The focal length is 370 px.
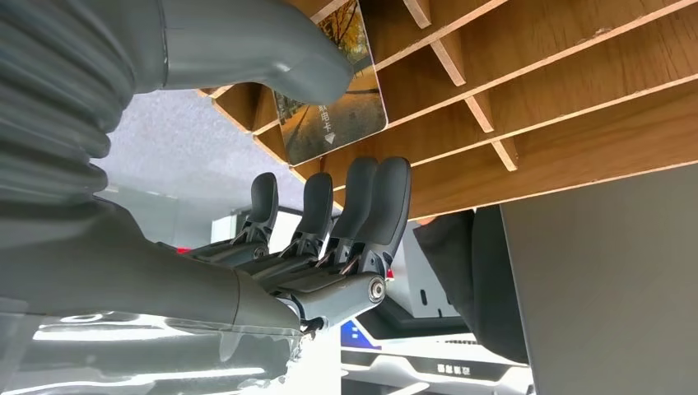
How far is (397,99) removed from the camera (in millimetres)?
167

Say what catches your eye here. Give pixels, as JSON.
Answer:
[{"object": "wooden divider box", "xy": [576, 108]}, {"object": "card", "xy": [332, 108]}]

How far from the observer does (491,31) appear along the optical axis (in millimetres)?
136

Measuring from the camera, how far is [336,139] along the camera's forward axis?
0.158 meters

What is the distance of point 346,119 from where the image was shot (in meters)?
0.153

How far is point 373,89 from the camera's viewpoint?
0.144m

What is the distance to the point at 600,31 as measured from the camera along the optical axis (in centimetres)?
10.9

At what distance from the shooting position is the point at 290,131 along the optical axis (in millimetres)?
169

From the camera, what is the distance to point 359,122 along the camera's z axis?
15.0 cm
